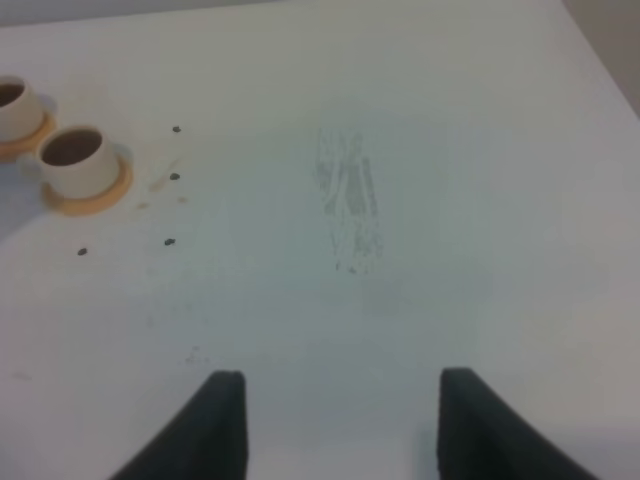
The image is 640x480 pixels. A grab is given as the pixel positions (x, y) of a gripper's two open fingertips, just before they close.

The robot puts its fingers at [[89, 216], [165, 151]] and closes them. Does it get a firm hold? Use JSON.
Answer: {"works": false, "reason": "slips"}

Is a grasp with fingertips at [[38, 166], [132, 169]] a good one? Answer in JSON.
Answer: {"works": true}

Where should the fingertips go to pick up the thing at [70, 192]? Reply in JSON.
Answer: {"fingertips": [[34, 191], [129, 154]]}

